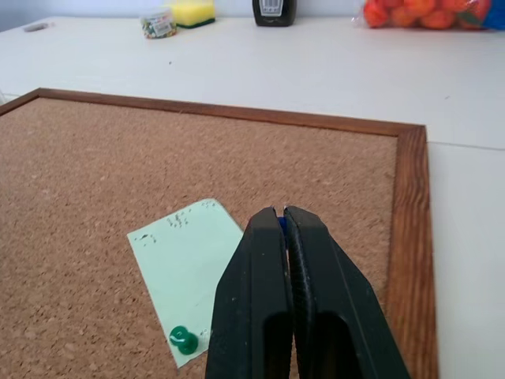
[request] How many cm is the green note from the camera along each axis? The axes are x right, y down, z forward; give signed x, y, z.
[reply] (-2.6, 3.5, 14.3)
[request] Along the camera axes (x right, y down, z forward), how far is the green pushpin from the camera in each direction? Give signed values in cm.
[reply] (-2.2, 5.4, 11.0)
